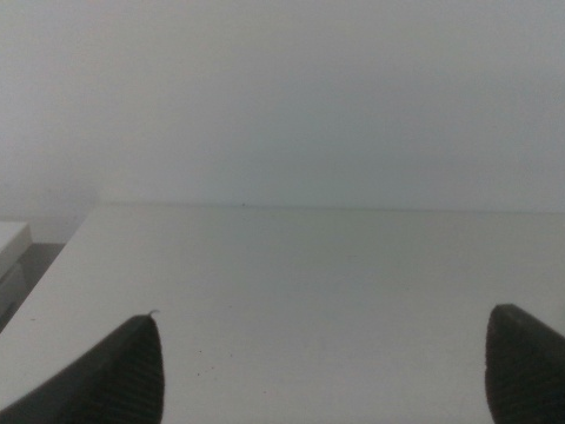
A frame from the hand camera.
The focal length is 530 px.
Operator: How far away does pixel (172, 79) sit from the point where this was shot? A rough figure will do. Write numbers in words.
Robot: Twenty-four inches.
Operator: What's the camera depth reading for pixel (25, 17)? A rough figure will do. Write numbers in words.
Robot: Twenty-two inches.
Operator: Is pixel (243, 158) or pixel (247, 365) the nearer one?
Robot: Pixel (247, 365).
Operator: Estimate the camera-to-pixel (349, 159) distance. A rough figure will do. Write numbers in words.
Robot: Twenty-five inches.
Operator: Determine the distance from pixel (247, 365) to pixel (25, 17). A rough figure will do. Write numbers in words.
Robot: Seventeen inches.
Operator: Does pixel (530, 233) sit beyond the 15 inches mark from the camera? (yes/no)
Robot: Yes.
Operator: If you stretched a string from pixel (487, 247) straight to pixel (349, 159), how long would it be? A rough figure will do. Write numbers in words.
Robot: Seven inches.
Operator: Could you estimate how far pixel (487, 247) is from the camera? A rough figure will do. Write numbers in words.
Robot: Twenty-three inches.
